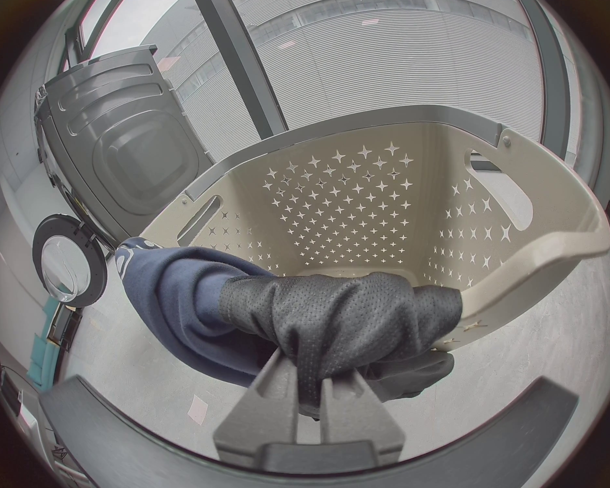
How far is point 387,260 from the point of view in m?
0.367

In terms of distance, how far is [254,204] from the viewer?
322mm

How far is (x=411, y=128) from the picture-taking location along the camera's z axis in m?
0.173

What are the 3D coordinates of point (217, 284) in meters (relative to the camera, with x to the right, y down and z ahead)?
(-0.051, 0.023, 0.089)

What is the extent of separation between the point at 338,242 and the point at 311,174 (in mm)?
168

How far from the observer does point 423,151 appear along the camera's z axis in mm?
185

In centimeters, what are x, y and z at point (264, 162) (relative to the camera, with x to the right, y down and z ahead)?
(-7.0, -14.1, 27.1)

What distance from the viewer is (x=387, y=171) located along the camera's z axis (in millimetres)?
230

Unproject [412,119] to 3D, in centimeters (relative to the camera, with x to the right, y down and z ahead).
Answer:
(14.0, -16.2, 16.4)

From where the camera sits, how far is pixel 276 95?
2.027 ft

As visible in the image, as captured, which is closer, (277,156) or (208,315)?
(208,315)

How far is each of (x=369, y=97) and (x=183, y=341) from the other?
2.967 ft

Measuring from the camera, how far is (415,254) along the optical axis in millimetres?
307

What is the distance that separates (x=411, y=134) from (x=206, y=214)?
325mm

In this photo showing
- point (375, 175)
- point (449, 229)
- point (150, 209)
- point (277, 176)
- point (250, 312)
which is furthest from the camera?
point (150, 209)

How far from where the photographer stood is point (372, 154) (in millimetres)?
220

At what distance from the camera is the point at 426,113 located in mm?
150

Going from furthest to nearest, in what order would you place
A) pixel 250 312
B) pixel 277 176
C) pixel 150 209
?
pixel 150 209 > pixel 277 176 > pixel 250 312

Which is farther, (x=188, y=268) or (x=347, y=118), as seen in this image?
(x=347, y=118)

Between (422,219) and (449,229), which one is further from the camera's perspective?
(422,219)

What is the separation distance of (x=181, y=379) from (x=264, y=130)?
0.948m

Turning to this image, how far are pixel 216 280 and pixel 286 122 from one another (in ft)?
2.862

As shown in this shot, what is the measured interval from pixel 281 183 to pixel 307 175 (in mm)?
53
